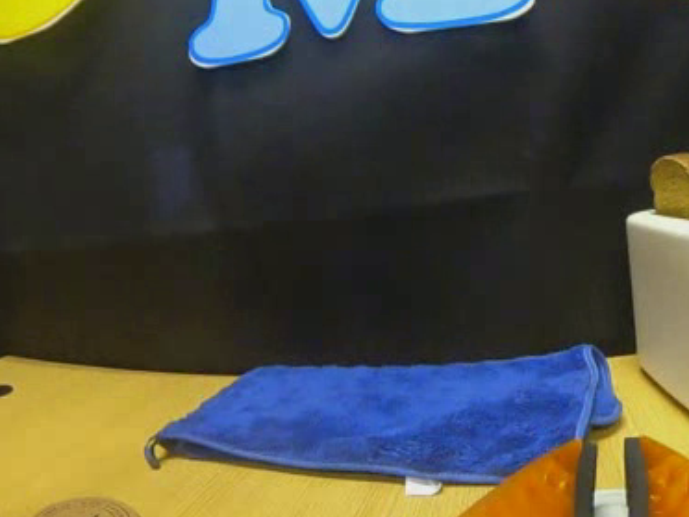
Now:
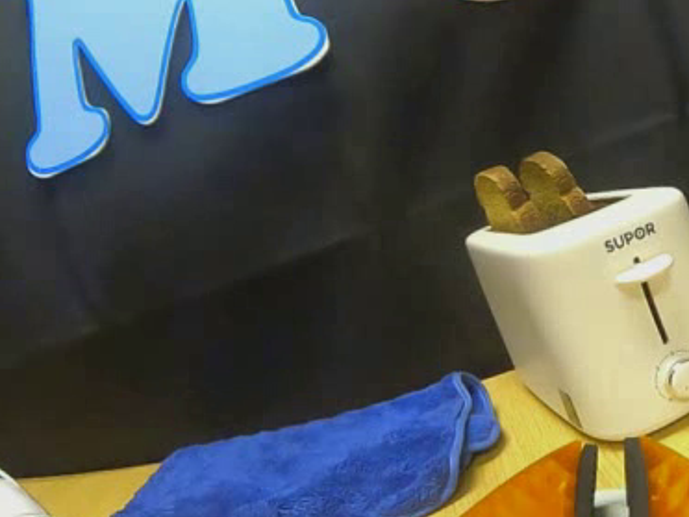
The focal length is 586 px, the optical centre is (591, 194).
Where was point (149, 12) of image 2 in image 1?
out of view
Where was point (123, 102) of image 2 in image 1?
[309, 12]
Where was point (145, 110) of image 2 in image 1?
[331, 24]
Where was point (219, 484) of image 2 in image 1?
[310, 411]
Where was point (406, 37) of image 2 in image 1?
[603, 13]
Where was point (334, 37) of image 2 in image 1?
out of view
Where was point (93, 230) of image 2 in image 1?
[239, 133]
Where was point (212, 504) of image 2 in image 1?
[297, 431]
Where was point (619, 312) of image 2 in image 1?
out of view
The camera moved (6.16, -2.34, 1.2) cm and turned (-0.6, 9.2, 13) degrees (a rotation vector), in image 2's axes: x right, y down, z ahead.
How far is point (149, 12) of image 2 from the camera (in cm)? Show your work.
In image 1: out of view, so can't triangulate
Depth ≈ 42.7 cm
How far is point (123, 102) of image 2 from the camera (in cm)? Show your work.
In image 1: (309, 12)
Lens distortion: too large to triangulate
Depth ≈ 41.7 cm
